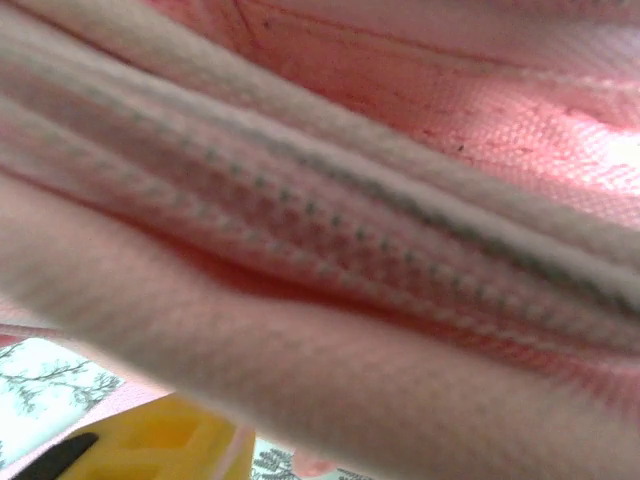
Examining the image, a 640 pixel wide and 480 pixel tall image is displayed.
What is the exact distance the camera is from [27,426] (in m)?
0.156

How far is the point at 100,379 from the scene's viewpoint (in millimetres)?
164

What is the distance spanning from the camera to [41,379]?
16.4cm

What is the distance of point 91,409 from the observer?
0.522 feet

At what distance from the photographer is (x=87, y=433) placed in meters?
0.064

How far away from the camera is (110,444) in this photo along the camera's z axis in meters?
0.061

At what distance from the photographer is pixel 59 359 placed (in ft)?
0.551
